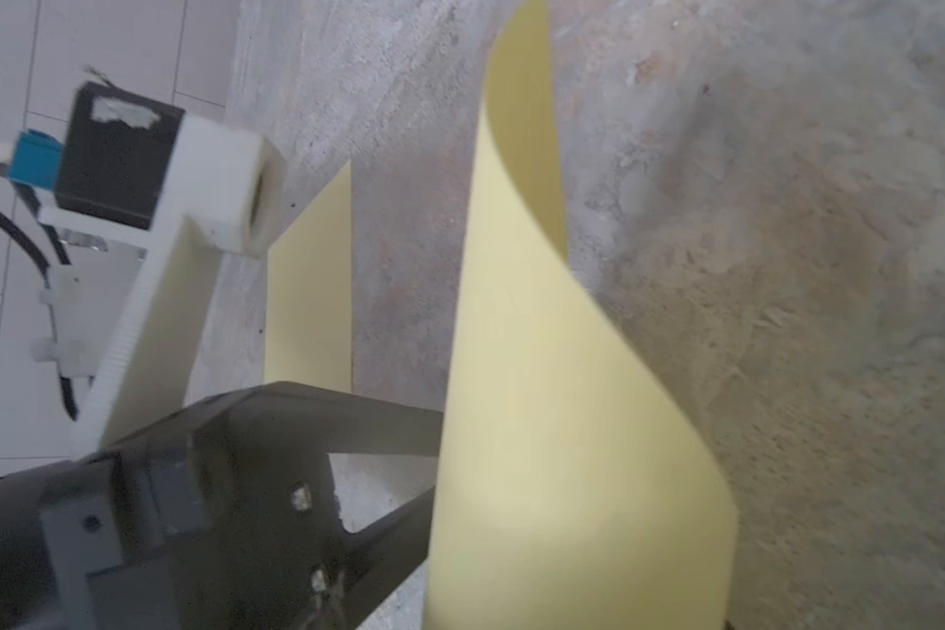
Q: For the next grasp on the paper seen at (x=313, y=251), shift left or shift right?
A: left
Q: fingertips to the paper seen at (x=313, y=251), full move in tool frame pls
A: left by 124 mm, then down by 37 mm, then forward by 264 mm
